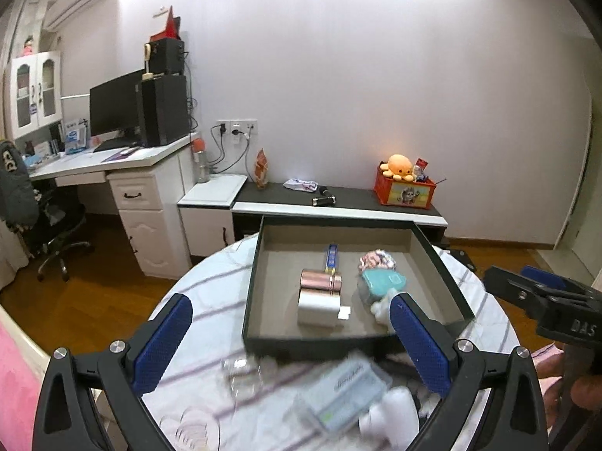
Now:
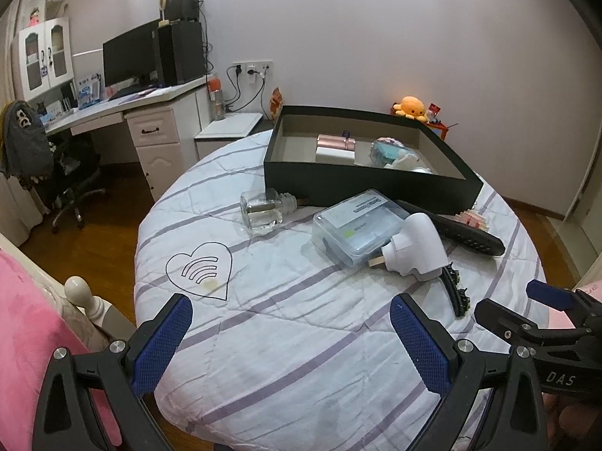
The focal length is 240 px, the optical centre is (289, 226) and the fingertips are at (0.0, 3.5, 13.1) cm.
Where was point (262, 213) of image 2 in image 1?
[243, 378]
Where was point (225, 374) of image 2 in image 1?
out of view
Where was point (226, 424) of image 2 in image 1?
out of view
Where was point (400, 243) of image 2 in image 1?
[376, 421]
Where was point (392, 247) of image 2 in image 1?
[368, 421]
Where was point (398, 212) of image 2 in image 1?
[381, 376]
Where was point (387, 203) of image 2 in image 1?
[370, 368]
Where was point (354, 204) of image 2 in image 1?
[336, 378]
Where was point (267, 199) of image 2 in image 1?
[247, 363]
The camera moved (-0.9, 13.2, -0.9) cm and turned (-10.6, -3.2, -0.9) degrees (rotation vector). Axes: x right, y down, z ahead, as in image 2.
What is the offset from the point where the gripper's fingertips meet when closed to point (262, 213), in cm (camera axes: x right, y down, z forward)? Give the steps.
Same point in image 1: (243, 378)
Lens distortion: too large to triangulate
Estimated depth ≈ 25.1 cm
Right of the camera = (x − centre x) × depth / focal length = (262 − 289) × 25.1 / 240 = -2.8 cm
Down from the camera = (y − centre y) × depth / focal length = (213 − 226) × 25.1 / 240 = -1.4 cm
From the fingertips = (right, down, depth) − fingertips = (-2.8, -1.4, 25.1) − (0.0, 3.5, 13.1) = (-2.8, -4.9, 12.0) cm
Between the fingers? no
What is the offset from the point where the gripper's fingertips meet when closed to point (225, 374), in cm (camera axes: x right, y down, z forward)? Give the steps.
Same point in image 1: out of view, so can't triangulate
Estimated depth ≈ 13.8 cm
Right of the camera ≈ -4.4 cm
Down from the camera ≈ 10.2 cm
From the fingertips = (right, down, depth) − fingertips = (-4.4, 10.2, 13.8) − (0.0, 3.5, 13.1) = (-4.4, 6.7, 0.7) cm
Between the fingers? no
